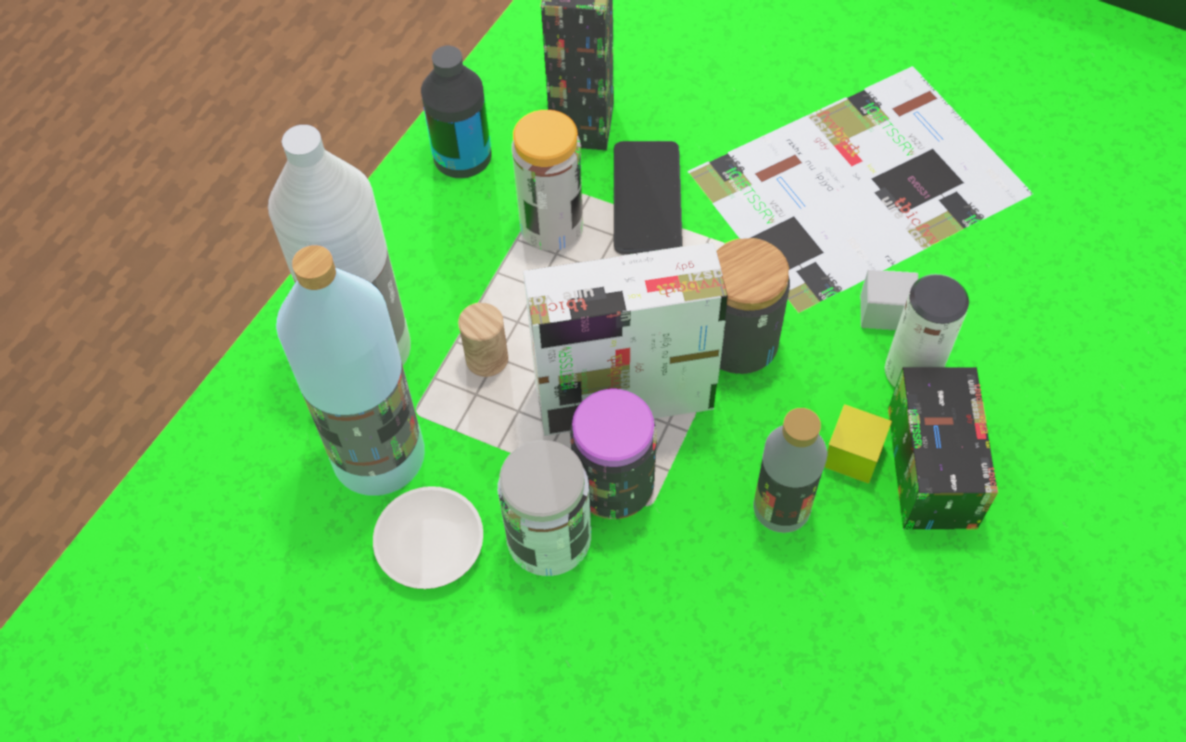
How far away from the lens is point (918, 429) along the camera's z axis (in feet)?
3.826

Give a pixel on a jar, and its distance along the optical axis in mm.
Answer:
(548,179), 1261 mm

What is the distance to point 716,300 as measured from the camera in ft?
3.625

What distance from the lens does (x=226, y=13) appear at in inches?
95.74

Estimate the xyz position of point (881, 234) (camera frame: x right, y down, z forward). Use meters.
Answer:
(0.299, -0.142, 1.371)

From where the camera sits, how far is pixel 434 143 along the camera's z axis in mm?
1387

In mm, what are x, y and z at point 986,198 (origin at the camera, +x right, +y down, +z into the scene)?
(414, -181, 1392)

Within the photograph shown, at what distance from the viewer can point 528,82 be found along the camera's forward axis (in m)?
1.489

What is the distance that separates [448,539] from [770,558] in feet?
0.955

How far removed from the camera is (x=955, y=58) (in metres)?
1.495

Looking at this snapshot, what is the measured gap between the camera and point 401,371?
1120mm

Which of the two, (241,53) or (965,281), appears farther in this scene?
(241,53)

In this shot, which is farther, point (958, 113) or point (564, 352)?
point (958, 113)

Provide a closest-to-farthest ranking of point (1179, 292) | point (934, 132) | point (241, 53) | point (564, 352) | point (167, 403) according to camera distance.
point (564, 352) < point (1179, 292) < point (934, 132) < point (167, 403) < point (241, 53)

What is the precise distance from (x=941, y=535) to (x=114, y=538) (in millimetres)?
755

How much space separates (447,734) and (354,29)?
1.619 metres

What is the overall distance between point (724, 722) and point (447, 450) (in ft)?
1.180

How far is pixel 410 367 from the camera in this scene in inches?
51.16
